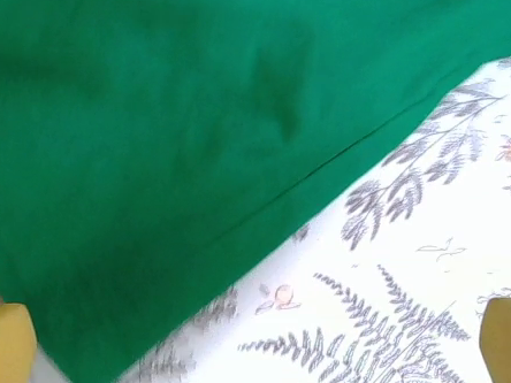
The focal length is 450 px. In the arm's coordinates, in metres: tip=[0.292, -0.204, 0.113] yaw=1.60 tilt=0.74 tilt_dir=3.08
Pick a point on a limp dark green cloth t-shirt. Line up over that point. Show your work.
Limp dark green cloth t-shirt: at (139, 74)
Spot straight below the gripper: (237, 305)
Error right in the image ≈ -0.042 m
Error up in the image ≈ 0.097 m
Image right, in the arm's axes = (cos(yaw), sin(yaw)) = (cos(1.60), sin(1.60)) = (-0.029, 1.000)
Image up, in the arm's axes = (-sin(yaw), cos(yaw)) = (-1.000, -0.029)
Move = error right × image right + error up × image up = -0.042 × (-0.029, 1.000) + 0.097 × (-1.000, -0.029) = (-0.096, -0.045) m
New position = tip + move = (0.292, -0.204) + (-0.096, -0.045) = (0.196, -0.249) m
Distance to move = √((-0.096)² + (-0.045)²) = 0.106 m
Lined up before moving (within 0.02 m)? 0.106 ≥ 0.02, so no
